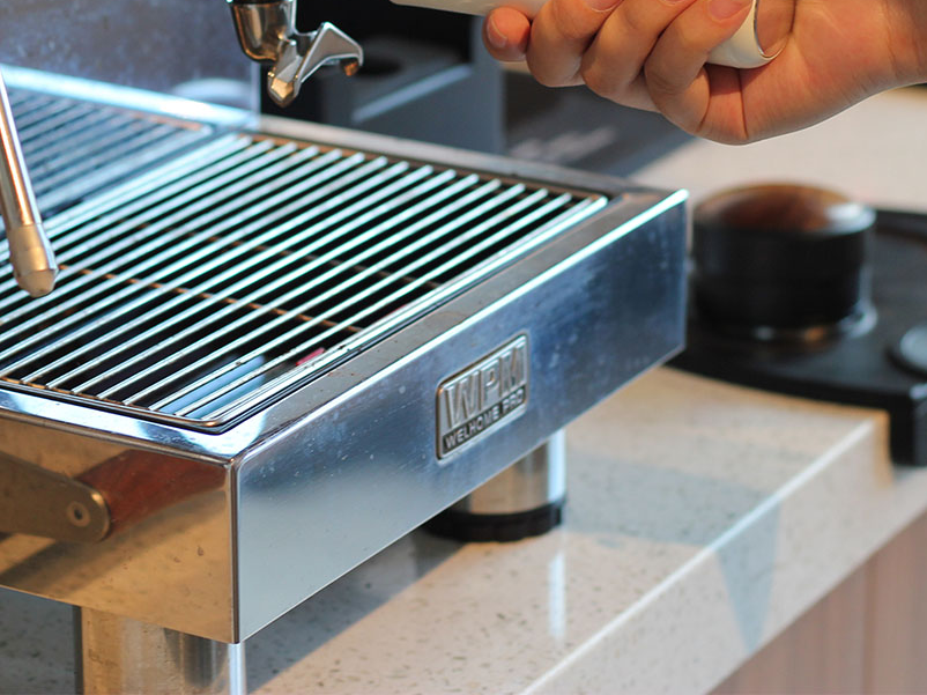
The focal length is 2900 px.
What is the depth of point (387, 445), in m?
0.95
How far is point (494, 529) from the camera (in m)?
1.11
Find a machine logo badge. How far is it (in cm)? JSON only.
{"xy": [482, 396], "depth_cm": 99.0}
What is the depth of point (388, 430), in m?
0.95
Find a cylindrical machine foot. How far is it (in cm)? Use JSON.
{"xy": [511, 500], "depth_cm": 110.7}
